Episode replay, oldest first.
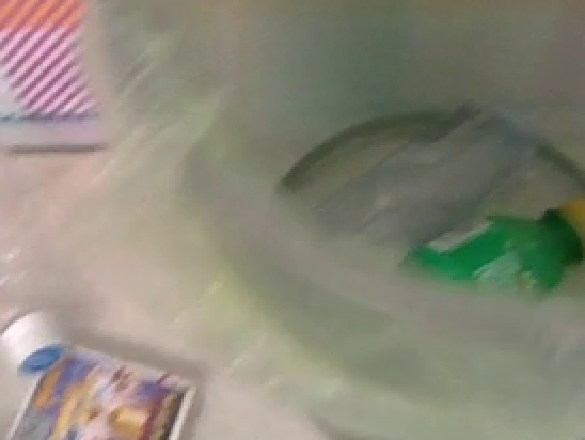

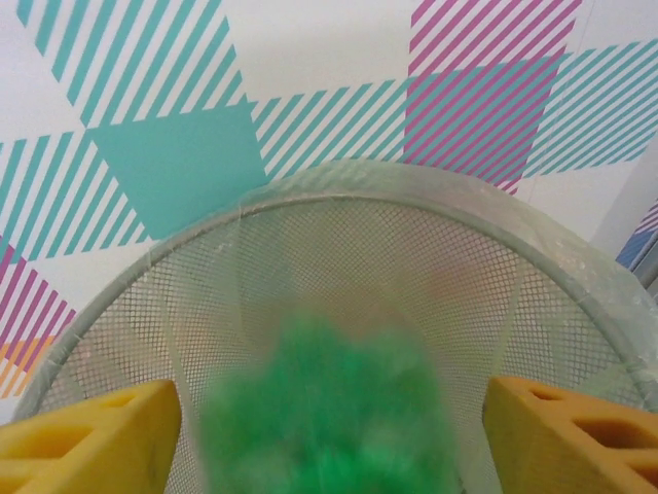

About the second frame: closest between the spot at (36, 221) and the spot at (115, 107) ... spot at (115, 107)
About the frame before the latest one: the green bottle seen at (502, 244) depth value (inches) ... 19
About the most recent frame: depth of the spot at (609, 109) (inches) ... 10
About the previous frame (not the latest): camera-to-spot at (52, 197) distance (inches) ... 21
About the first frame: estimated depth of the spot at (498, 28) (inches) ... 19
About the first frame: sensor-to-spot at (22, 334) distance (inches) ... 18
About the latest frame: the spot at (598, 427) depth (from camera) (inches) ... 3
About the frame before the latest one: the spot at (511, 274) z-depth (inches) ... 18
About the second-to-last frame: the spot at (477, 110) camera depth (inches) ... 21
